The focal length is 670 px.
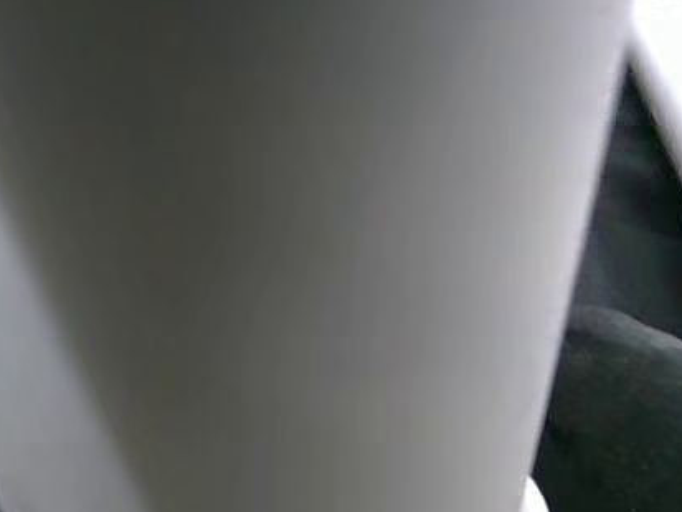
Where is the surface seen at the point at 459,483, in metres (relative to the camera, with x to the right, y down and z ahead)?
(0.011, 0.022, 0.064)

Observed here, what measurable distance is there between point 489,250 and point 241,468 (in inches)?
1.14

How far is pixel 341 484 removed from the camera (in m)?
0.061

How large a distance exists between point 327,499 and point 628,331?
36 mm

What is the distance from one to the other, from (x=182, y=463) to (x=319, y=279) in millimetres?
22

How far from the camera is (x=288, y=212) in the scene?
1.94 inches

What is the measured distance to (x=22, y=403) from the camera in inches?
2.28

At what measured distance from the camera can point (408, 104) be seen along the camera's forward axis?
0.048 metres

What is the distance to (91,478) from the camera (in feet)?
0.199

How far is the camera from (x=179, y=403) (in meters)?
0.056

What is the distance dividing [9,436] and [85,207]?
2.8 cm

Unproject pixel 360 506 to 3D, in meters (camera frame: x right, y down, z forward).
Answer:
(0.002, 0.024, 0.063)

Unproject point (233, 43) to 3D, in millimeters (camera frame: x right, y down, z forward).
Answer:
(-7, -14, 44)

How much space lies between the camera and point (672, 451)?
6.4 centimetres

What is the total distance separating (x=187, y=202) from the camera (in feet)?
0.157

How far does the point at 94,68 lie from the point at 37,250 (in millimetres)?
15

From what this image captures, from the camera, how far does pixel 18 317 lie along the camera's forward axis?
0.053 metres
